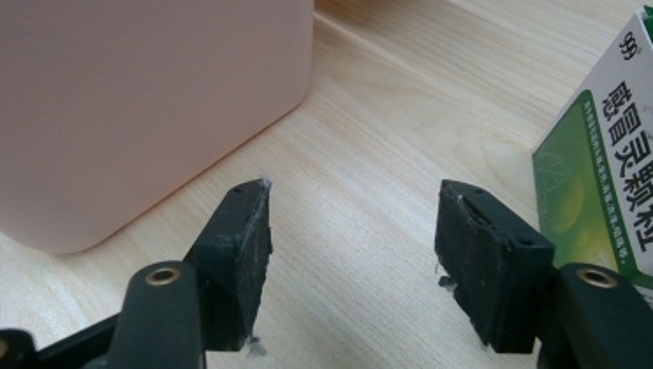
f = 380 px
Between pixel <439, 27> and the pink box wall at pixel <113, 95>, the distance is 0.205 meters.
The range offset of pixel <344, 18> beyond the green-and-white cardboard medicine carton at pixel <616, 183> is 0.126 meters.
The camera's distance to the pink box wall at pixel <113, 95> comes out to 0.117 meters.
